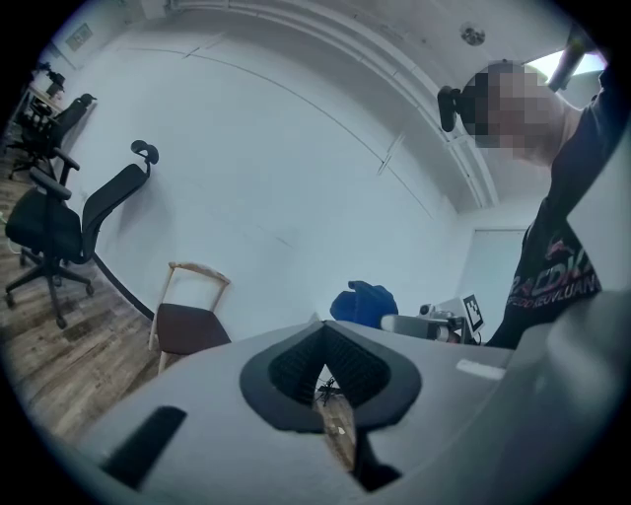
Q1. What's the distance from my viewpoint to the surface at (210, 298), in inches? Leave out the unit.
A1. 34.1

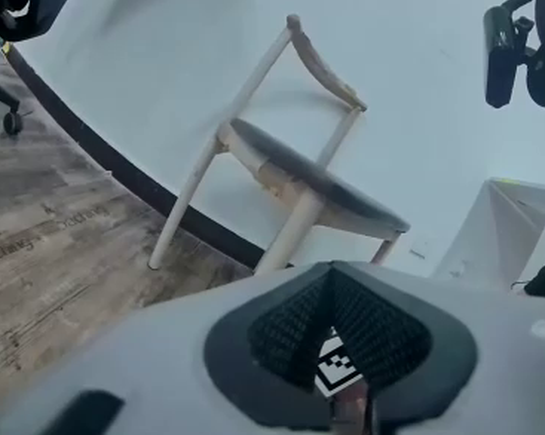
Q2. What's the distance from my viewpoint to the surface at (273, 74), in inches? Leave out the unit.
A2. 24.7

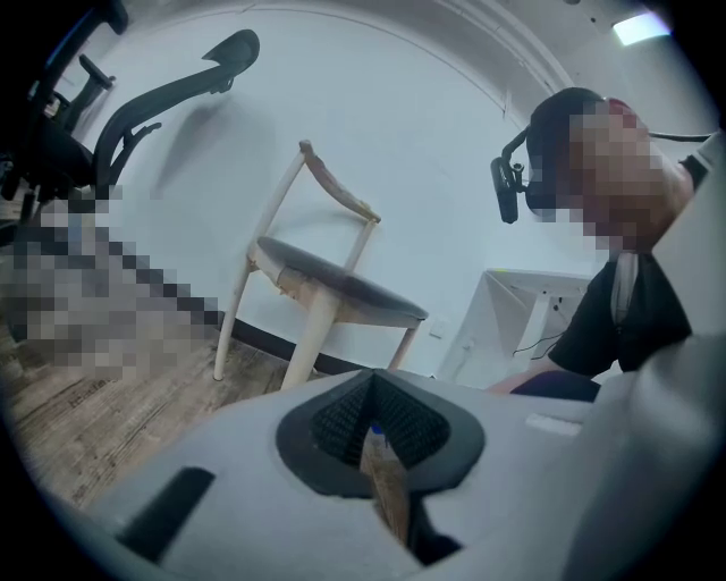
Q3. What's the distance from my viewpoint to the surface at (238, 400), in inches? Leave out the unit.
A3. 13.7

